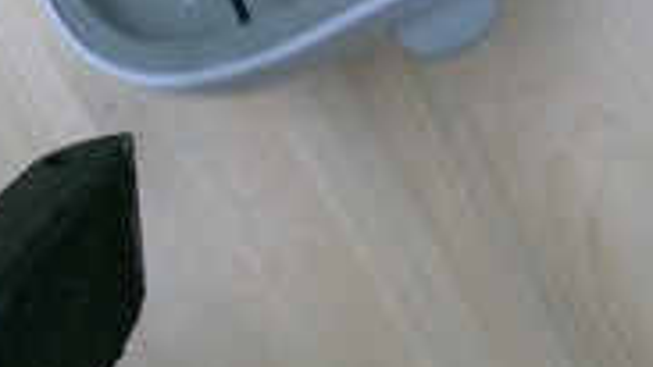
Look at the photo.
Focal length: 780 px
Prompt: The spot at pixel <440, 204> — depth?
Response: 19.6 cm

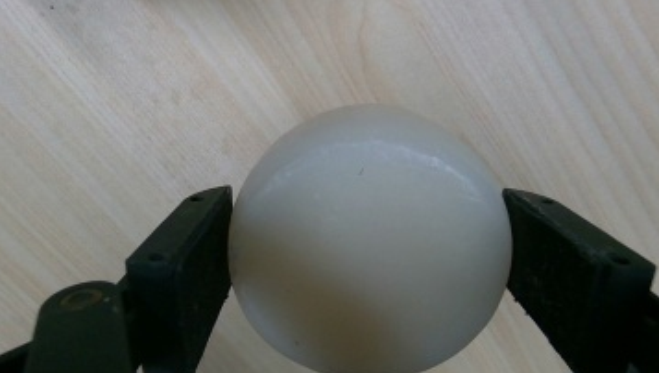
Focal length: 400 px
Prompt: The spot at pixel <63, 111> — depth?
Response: 17.2 cm

